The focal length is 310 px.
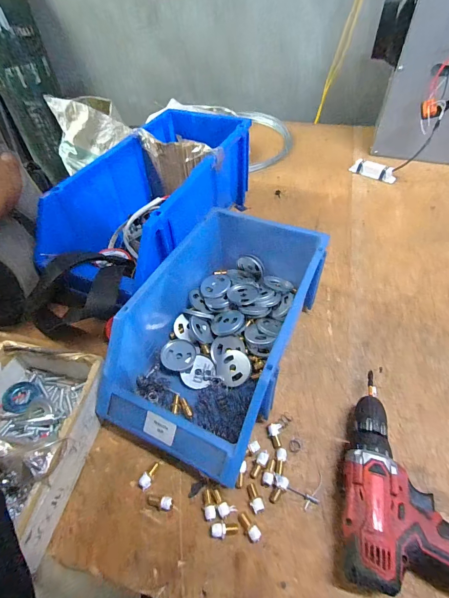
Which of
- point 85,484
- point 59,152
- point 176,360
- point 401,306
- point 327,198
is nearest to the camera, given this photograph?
point 85,484

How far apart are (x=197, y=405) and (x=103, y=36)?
138.9 centimetres

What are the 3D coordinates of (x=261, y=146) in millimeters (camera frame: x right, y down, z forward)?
(113, -469, 949)

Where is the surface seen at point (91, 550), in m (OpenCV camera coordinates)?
(-0.140, 0.265, 0.326)

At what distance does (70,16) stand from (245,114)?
2.453 feet

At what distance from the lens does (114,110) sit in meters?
1.297

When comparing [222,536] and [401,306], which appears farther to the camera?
[401,306]

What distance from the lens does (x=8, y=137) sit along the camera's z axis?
1.402 metres

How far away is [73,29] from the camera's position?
1149 millimetres

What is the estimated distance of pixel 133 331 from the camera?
1.307ft

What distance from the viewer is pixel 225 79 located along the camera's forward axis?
1.116 metres

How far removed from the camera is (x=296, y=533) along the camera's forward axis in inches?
12.97

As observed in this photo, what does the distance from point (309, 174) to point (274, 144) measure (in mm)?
211

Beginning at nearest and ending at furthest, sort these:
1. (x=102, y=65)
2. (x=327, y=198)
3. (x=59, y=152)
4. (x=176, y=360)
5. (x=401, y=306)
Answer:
(x=176, y=360), (x=401, y=306), (x=327, y=198), (x=102, y=65), (x=59, y=152)

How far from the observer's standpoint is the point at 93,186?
0.544m

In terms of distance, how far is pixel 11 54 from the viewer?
1113 mm

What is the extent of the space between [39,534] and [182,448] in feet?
0.520

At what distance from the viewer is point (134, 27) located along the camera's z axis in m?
1.094

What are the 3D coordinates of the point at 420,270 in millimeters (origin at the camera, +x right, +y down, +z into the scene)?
(370, -54, 584)

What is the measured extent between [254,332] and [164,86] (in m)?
1.161

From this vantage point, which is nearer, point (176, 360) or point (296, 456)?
point (296, 456)

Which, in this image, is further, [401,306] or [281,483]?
[401,306]

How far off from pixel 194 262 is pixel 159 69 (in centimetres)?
105.4
